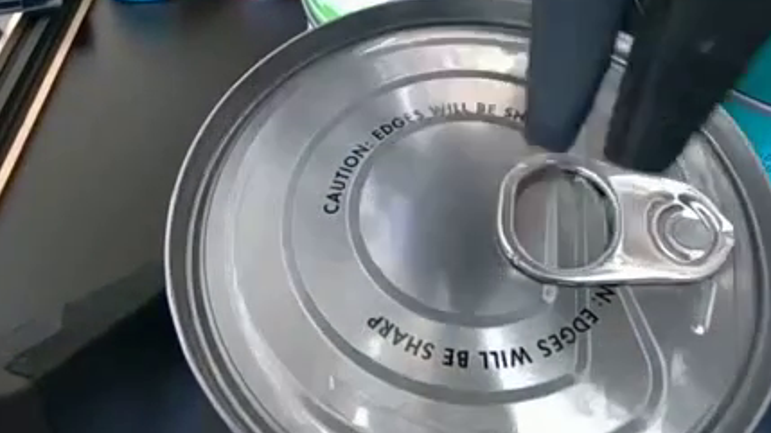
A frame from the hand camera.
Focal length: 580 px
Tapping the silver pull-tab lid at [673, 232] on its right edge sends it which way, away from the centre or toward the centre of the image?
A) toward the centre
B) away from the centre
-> A)
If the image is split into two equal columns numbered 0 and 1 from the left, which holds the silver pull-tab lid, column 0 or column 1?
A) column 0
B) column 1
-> B)
